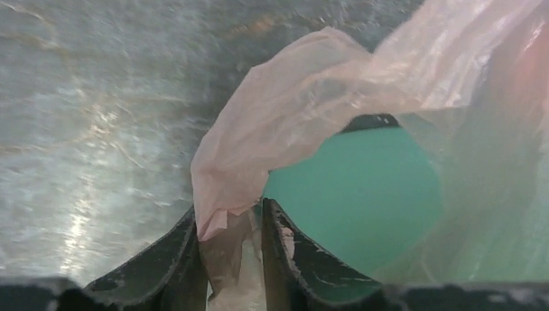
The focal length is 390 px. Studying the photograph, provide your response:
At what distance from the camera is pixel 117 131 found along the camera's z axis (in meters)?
0.283

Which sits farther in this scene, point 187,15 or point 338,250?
point 338,250

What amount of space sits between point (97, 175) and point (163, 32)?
0.389 ft

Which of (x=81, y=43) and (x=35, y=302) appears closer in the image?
(x=35, y=302)

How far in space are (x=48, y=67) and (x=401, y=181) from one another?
0.285 m

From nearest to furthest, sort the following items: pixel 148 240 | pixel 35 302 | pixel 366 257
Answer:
1. pixel 35 302
2. pixel 148 240
3. pixel 366 257

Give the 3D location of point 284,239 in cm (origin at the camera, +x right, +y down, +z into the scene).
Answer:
(0.2, 2.2, 10.4)

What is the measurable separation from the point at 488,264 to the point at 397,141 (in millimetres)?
147

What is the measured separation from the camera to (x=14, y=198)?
0.265 metres

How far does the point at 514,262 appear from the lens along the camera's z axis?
1.208ft

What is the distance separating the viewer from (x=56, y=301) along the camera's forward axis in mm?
31

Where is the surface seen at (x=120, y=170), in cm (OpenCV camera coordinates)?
(-11.7, 1.1, 28.6)

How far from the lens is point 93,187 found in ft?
0.921

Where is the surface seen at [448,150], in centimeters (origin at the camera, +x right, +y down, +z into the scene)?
(14.7, -0.4, 34.7)

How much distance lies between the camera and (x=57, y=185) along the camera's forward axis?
10.75 inches

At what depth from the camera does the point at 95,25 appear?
0.272 meters

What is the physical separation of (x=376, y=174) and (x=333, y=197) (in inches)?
1.59

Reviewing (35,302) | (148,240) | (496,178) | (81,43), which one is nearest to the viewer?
(35,302)

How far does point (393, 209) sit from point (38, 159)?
0.912ft

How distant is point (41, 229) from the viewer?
0.272 m

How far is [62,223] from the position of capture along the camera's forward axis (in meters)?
0.276

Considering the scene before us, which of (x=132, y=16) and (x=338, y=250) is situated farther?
(x=338, y=250)
